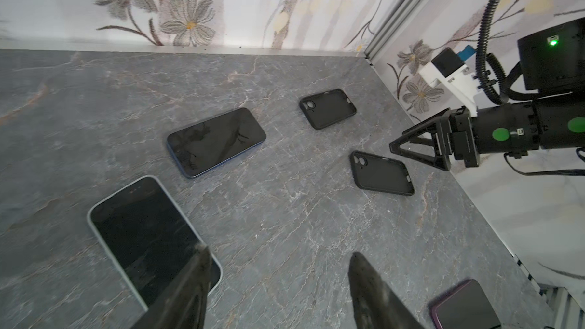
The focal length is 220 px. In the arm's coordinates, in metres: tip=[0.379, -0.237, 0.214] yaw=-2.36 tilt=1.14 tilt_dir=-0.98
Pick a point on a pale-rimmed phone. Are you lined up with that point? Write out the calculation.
Pale-rimmed phone: at (149, 236)
Where the gripper would land, going straight down: (208, 291)
Gap right in the image ≈ -0.074 m
Gap up in the image ≈ 0.046 m
Image right, in the arm's axes = (cos(yaw), sin(yaw)) = (cos(-2.36), sin(-2.36)) = (-0.710, -0.704)
Image up, in the arm's axes = (-sin(yaw), cos(yaw)) = (0.704, -0.710)
Move = gap right * image right + gap up * image up = -0.074 * (-0.710, -0.704) + 0.046 * (0.704, -0.710) = (0.085, 0.019) m
Target = tip + move = (0.379, -0.237) + (0.085, 0.019) = (0.464, -0.218) m
Length of the move = sqrt(0.085^2 + 0.019^2) = 0.087 m
Lined up (within 0.02 m)? 0.087 >= 0.02, so no
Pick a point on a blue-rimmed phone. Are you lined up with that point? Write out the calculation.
Blue-rimmed phone: at (216, 142)
Where the gripper would land, going straight down: (208, 291)
Gap right in the image ≈ -0.023 m (measured parallel to the ground, though from here the point appears right of the landing spot)
Gap up in the image ≈ 0.177 m
Image right, in the arm's axes = (cos(yaw), sin(yaw)) = (cos(-2.36), sin(-2.36)) = (-0.710, -0.704)
Image up, in the arm's axes = (-sin(yaw), cos(yaw)) = (0.704, -0.710)
Move = gap right * image right + gap up * image up = -0.023 * (-0.710, -0.704) + 0.177 * (0.704, -0.710) = (0.141, -0.109) m
Target = tip + move = (0.379, -0.237) + (0.141, -0.109) = (0.520, -0.346) m
Length of the move = sqrt(0.141^2 + (-0.109)^2) = 0.178 m
Lined up (within 0.02 m)? 0.178 >= 0.02, so no
